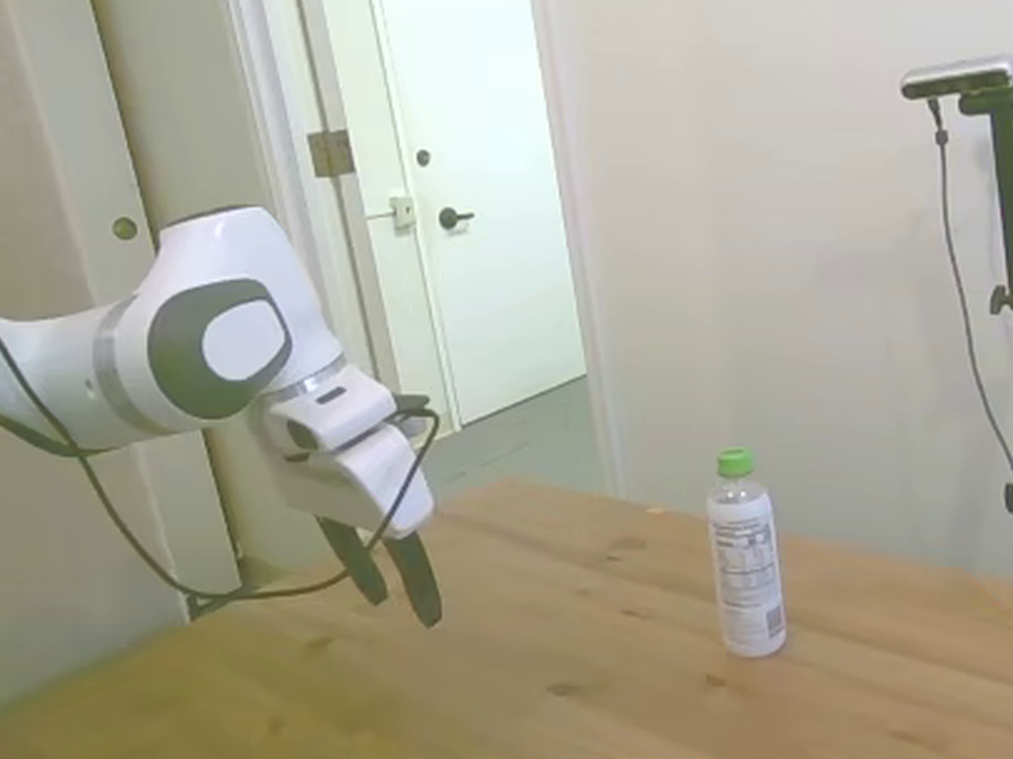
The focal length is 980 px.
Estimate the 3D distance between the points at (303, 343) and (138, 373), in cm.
12.8
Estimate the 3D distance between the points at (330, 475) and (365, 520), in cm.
4.6
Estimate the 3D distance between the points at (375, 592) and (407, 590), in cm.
9.4
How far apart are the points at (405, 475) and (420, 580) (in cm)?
10.7
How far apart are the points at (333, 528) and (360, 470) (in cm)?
15.5
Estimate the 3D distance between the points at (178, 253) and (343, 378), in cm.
14.3
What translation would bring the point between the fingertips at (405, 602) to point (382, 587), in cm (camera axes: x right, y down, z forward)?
-2.7, -0.6, 3.0
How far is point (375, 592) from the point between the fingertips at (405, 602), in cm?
4.1
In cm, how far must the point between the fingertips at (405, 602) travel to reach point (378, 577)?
4.3
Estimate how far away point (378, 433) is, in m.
0.707
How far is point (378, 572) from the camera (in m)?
0.845
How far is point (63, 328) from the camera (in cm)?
65.0
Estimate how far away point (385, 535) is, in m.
0.740
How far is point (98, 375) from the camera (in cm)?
61.6
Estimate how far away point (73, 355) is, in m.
0.627
